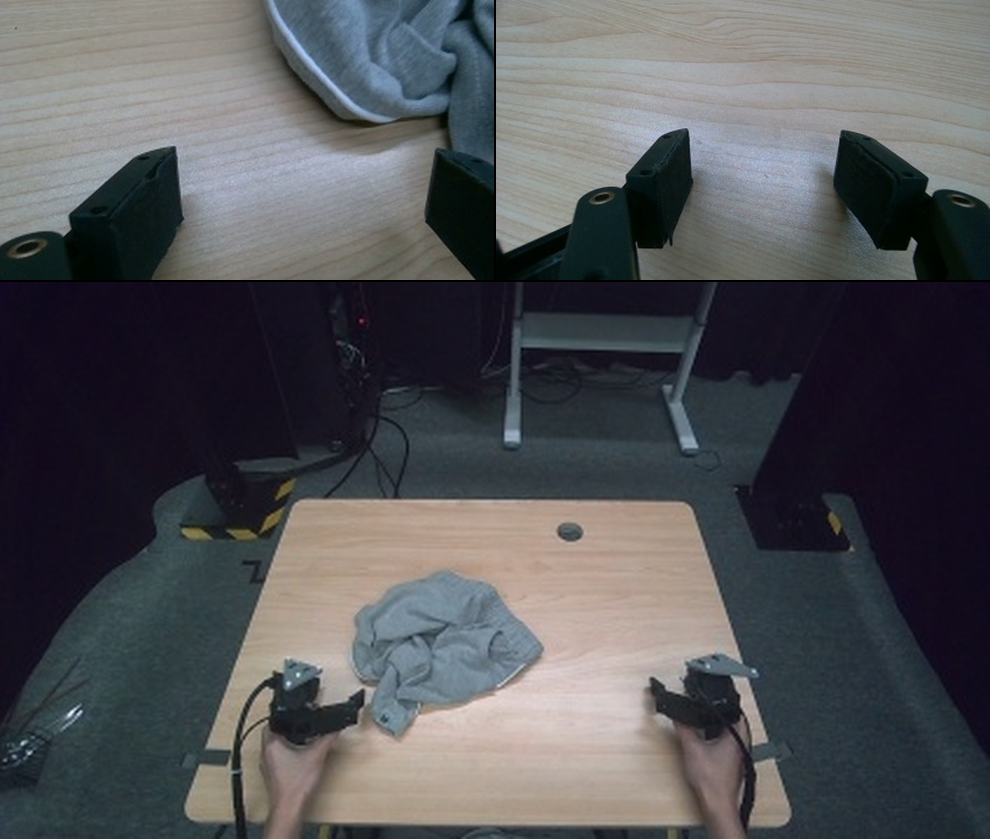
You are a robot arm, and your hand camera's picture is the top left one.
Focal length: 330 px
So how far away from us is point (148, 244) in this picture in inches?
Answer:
2.9
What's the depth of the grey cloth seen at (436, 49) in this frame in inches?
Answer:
4.4
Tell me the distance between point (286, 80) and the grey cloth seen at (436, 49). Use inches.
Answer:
2.2
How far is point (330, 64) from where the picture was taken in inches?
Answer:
4.5
